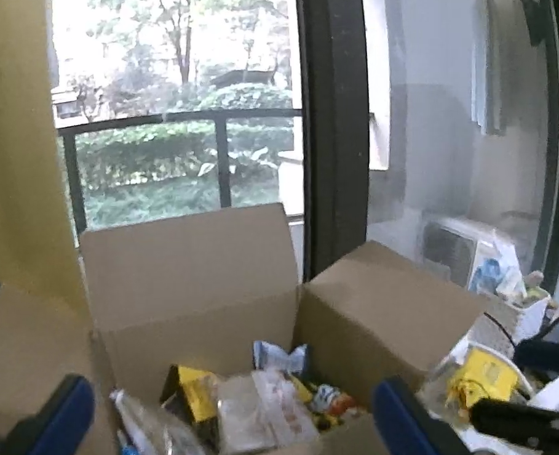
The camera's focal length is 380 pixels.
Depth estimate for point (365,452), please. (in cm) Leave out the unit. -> 24.8
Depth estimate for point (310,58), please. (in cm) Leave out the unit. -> 49.1
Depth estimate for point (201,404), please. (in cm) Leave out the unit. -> 35.3
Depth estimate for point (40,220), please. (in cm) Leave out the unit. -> 29.5
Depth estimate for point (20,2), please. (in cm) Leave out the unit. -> 20.6
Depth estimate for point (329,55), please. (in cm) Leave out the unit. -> 46.7
